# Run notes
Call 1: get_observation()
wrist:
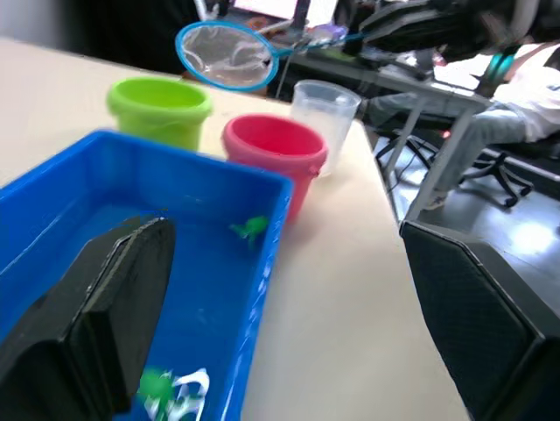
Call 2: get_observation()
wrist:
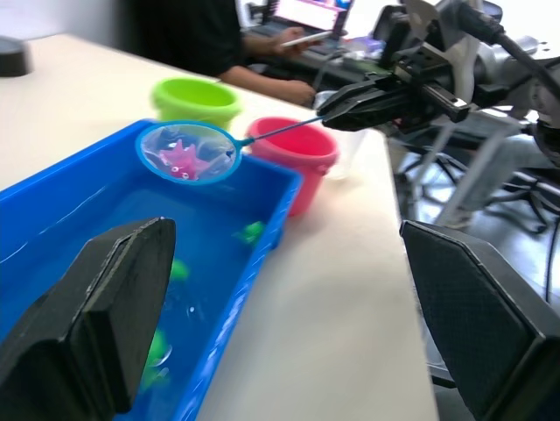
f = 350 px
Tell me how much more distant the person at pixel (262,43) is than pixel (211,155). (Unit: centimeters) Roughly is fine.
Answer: Approximately 81 cm
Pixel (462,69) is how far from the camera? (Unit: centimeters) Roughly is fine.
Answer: Approximately 27 cm
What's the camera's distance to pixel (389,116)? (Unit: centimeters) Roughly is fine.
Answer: Approximately 28 cm
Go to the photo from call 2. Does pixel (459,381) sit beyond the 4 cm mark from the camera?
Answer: Yes
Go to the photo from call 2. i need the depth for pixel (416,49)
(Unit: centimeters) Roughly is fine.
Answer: Approximately 30 cm
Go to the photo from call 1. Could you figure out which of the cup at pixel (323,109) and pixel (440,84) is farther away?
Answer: Pixel (440,84)
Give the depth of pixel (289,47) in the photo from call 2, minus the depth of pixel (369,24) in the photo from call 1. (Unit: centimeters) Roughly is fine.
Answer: 79 cm
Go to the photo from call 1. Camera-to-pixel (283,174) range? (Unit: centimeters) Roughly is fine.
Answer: Approximately 31 cm
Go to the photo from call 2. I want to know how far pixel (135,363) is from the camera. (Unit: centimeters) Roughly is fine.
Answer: Approximately 7 cm
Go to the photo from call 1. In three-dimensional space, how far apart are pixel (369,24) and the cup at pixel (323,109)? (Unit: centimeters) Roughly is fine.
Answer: Approximately 14 cm
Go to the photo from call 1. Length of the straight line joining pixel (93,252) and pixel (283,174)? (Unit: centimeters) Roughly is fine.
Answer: Approximately 25 cm
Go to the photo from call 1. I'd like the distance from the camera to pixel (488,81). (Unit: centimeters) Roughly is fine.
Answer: Approximately 105 cm
